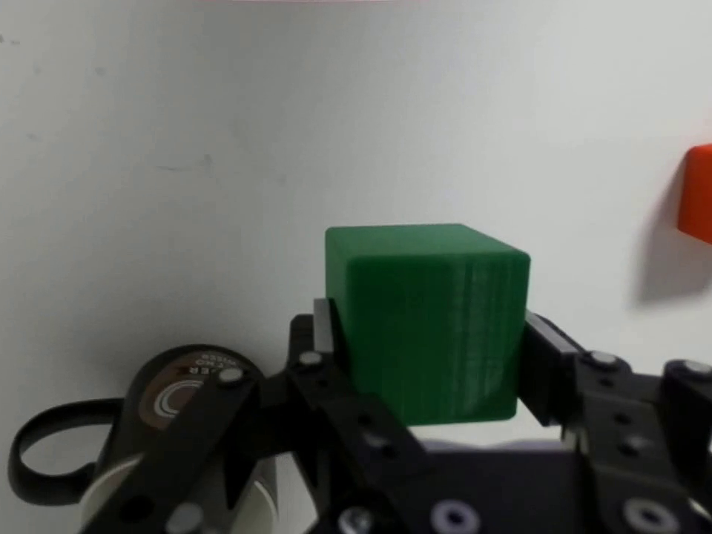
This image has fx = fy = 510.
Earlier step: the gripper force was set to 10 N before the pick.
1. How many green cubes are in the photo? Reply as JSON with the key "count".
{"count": 1}
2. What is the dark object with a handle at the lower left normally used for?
It is a mug, normally used for drinking beverages such as coffee or tea.
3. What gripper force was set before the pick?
10 N
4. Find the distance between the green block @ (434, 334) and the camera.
Around 5.7 in.
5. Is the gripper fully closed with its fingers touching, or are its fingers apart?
The gripper's fingers are apart, closed around an object rather than touching each other.
